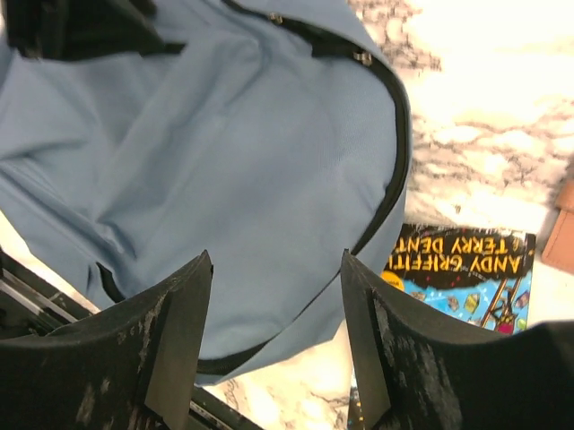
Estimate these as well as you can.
<question>Estimate how far from the lens the blue fabric at (x=224, y=161) is. [inches] Round it.</question>
<answer>12 in.</answer>
<question>I need the depth offset of the point at (x=307, y=372) relative to the point at (x=365, y=215), please. [inches] Round it.</question>
<answer>3 in.</answer>
<question>Pick the farther one: the point at (x=343, y=166) or the point at (x=388, y=341).</question>
<answer>The point at (x=343, y=166).</answer>
<question>Camera-to-point at (x=499, y=329) range, in inches? Round it.</question>
<answer>11 in.</answer>
<question>How far would I have to move to get from the point at (x=343, y=166) to the blue fabric at (x=224, y=161) in a straight line, in inches? Round it.</question>
<answer>4 in.</answer>
<question>Distance of the point at (x=291, y=87) from the lens, in inches? Round it.</question>
<answer>12 in.</answer>
